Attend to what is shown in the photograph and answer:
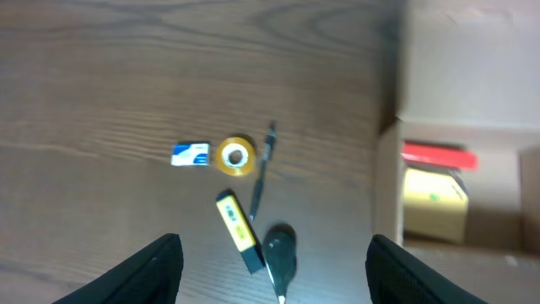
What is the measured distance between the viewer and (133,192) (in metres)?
0.417

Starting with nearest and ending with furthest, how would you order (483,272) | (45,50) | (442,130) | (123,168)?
(442,130), (483,272), (123,168), (45,50)

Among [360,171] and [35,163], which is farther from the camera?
[35,163]

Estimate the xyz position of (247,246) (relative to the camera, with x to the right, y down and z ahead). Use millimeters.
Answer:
(-33, 127, 371)

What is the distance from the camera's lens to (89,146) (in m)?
0.439

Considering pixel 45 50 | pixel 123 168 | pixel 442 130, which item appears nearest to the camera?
pixel 442 130

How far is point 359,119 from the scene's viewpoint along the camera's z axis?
1.313ft

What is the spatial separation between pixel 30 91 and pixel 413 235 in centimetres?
65.1

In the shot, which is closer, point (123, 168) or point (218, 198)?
point (218, 198)

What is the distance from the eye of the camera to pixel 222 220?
395 millimetres

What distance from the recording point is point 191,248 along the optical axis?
15.47 inches

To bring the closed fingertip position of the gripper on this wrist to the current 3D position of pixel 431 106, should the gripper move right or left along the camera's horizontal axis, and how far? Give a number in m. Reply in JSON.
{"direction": "right", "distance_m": 0.169}

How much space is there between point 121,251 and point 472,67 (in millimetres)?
510

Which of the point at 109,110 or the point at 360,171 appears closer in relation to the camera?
the point at 360,171

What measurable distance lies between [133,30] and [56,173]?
27.0 cm

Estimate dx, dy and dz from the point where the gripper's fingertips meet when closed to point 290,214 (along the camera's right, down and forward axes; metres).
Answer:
(0.027, 0.055, 0.292)

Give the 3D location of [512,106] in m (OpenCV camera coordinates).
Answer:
(0.250, -0.047, 0.281)

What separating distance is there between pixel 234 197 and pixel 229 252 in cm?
7.8

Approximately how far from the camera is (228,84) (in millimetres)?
433

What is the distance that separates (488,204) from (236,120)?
1.207ft

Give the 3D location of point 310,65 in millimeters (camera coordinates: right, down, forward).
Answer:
(59, -134, 424)

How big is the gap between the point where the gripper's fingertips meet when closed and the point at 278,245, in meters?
0.282

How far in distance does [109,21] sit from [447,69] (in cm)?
53.1

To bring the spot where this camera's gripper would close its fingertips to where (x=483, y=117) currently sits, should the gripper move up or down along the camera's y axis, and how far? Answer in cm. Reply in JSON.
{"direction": "up", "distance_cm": 6.9}

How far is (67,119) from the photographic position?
453mm

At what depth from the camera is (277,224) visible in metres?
0.386

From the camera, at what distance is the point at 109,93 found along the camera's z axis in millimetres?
453
